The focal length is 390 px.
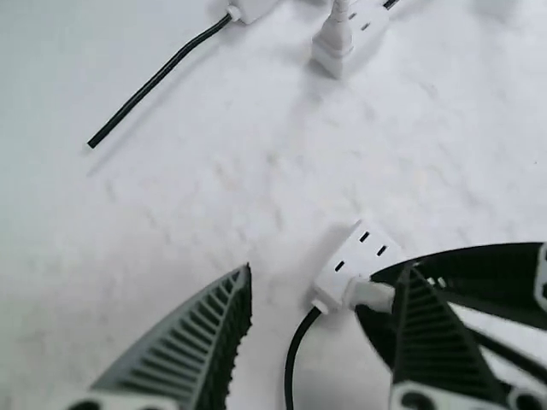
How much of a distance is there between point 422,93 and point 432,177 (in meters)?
0.05

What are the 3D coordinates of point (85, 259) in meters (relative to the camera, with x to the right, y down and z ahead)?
(-0.104, 0.034, 0.225)

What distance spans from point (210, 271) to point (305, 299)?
55 mm

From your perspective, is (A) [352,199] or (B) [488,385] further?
(A) [352,199]

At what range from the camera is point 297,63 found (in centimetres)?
23.8

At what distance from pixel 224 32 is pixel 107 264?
0.16 meters

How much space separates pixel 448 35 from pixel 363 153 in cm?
9.0

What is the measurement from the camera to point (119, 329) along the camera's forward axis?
0.713ft

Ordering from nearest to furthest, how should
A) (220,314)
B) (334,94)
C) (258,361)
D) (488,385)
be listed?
1. (488,385)
2. (220,314)
3. (258,361)
4. (334,94)

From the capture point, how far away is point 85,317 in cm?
22.0

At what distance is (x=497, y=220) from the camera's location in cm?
21.7

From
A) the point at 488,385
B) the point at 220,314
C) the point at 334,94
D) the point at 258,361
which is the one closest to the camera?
the point at 488,385

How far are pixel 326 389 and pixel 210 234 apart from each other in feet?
0.34

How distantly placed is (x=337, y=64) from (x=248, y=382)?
18.8cm

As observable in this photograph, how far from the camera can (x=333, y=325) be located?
212 millimetres

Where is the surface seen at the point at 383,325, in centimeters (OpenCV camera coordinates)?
(3.8, 4.0, 12.5)

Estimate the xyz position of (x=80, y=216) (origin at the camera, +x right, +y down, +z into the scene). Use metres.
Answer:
(-0.109, 0.010, 0.230)

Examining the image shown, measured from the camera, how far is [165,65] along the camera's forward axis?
23.3 centimetres

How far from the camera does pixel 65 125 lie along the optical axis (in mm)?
240

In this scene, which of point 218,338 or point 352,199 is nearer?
point 218,338

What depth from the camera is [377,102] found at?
0.23 meters

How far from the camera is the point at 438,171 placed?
0.22m
